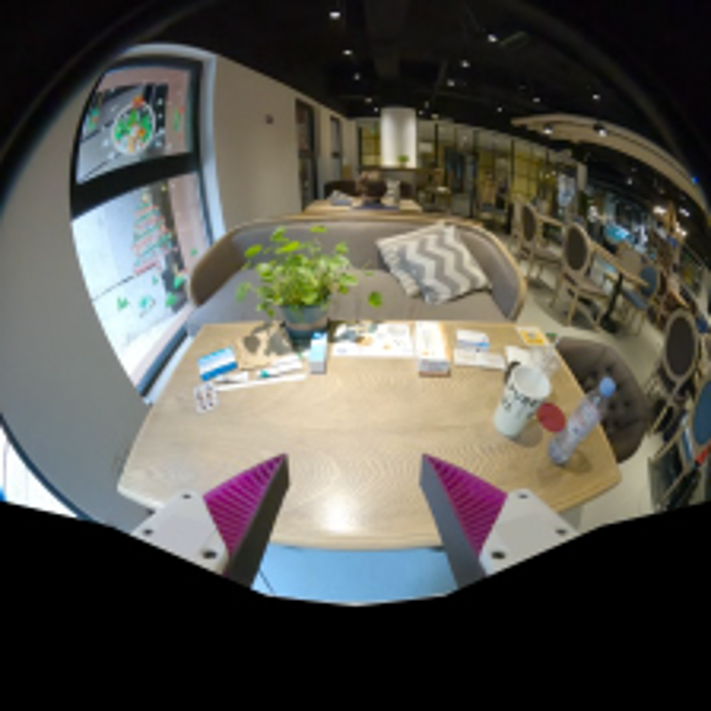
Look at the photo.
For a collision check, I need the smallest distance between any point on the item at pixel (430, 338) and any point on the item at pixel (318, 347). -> 220 mm.
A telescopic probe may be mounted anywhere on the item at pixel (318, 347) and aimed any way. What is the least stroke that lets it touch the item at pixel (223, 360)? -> 193 mm.
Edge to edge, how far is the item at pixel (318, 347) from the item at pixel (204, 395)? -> 236 mm.
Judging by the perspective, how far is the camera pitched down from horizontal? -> 40 deg.
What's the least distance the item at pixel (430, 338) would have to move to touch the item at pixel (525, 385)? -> 143 mm.
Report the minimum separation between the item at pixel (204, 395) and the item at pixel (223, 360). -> 9 mm.
